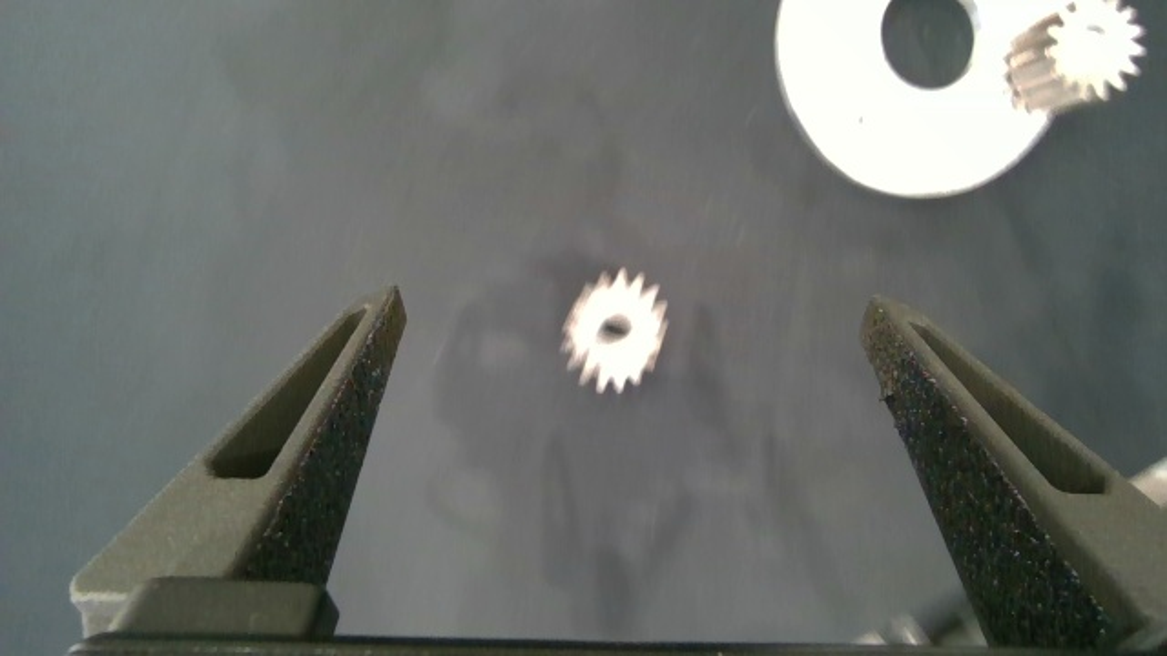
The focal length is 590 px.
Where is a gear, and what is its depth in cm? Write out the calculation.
Position in the image: (613, 328)
Opposite edges: (569, 316), (659, 346)
Size in the image = sqrt((659 - 569)^2 + (346 - 316)^2) = 95 px
True size ≈ 4.2 cm
Distance = focal length * true size / size in the image = 590 * 4.2 / 95 = 26.1 cm
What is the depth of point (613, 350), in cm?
25.8
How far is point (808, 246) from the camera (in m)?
0.287
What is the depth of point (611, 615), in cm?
29.8
